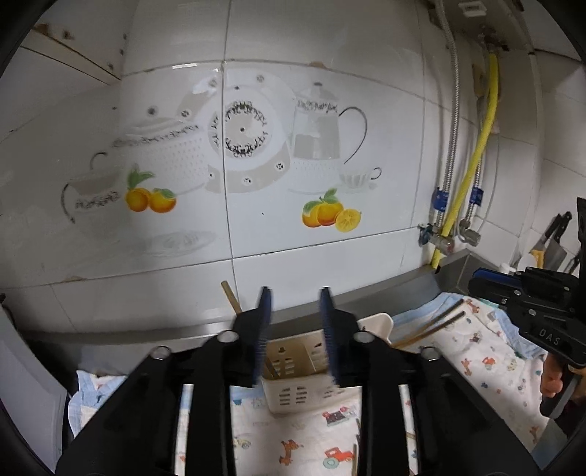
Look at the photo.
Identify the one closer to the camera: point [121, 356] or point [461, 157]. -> point [121, 356]
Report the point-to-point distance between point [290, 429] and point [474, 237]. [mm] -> 539 mm
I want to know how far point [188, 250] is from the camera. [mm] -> 266 mm
